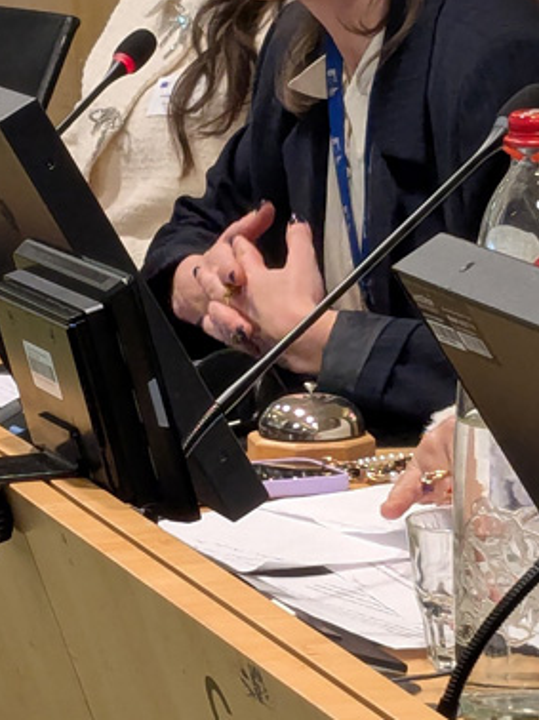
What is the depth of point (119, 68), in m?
2.34
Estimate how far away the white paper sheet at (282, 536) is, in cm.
185.6
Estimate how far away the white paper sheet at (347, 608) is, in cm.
178.5
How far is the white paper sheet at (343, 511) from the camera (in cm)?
192.1
